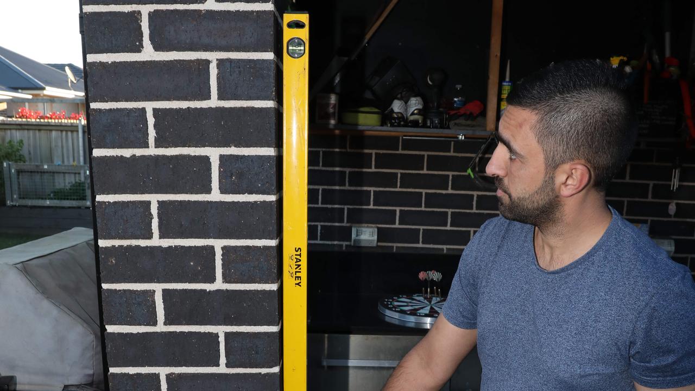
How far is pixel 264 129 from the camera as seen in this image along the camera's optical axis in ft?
3.17

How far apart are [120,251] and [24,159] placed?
7.83 m

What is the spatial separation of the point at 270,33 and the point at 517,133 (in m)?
0.59

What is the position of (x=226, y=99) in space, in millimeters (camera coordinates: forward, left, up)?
(962, 254, 202)

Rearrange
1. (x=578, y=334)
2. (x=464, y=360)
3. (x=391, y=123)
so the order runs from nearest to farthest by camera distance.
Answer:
(x=578, y=334) → (x=464, y=360) → (x=391, y=123)

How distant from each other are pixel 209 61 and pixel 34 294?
976 millimetres

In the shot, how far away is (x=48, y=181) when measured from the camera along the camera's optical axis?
6230mm

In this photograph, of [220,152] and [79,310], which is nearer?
[220,152]

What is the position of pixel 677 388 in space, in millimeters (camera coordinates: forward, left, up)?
(877, -630, -367)

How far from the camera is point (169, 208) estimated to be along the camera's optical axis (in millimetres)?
989

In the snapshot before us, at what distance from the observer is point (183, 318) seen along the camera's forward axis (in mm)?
1018

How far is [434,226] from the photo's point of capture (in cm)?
251

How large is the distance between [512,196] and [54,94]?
9334mm

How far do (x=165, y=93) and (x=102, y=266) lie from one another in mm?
403

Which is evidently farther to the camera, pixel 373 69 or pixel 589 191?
pixel 373 69

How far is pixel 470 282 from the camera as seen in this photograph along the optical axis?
1.24 metres

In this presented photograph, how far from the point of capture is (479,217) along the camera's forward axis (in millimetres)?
2502

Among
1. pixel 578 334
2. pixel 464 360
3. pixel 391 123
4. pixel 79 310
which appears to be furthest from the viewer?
pixel 391 123

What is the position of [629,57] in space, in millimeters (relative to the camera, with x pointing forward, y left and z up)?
(2344, -1435, 701)

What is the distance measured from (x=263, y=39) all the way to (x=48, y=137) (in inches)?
311

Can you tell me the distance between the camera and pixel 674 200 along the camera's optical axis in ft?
8.12

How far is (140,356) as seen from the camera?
1027 mm

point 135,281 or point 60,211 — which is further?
point 60,211
